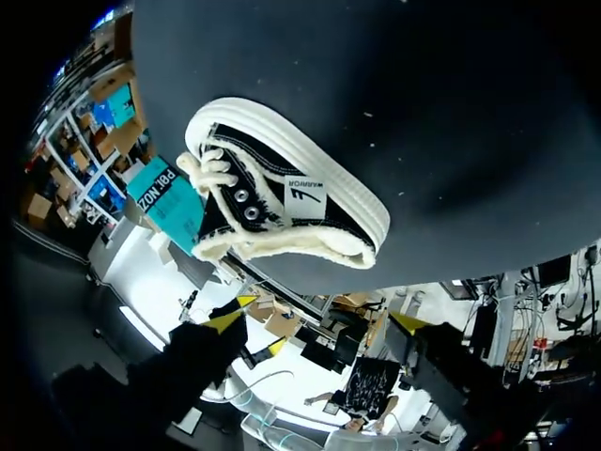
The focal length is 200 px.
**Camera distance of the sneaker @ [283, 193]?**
Roughly 154 mm

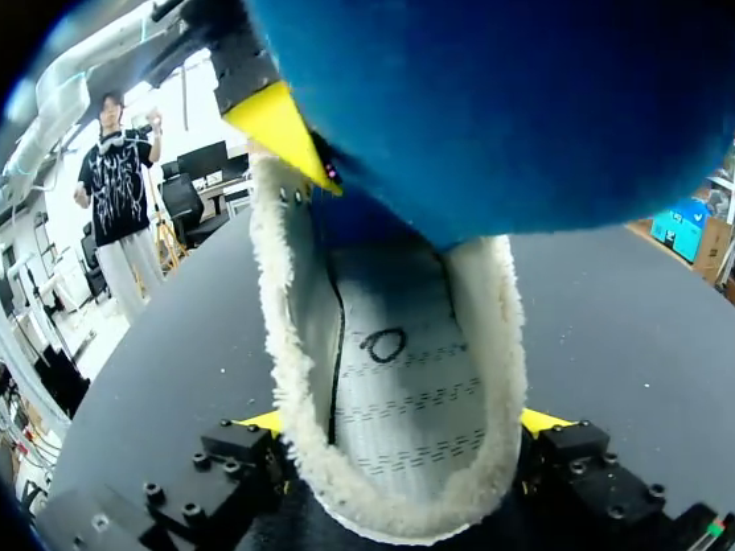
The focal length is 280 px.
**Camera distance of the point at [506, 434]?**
Roughly 55 mm

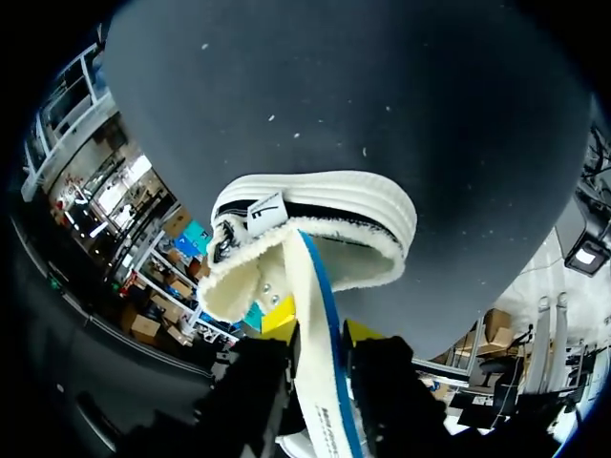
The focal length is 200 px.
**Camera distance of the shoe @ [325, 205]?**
Roughly 128 mm

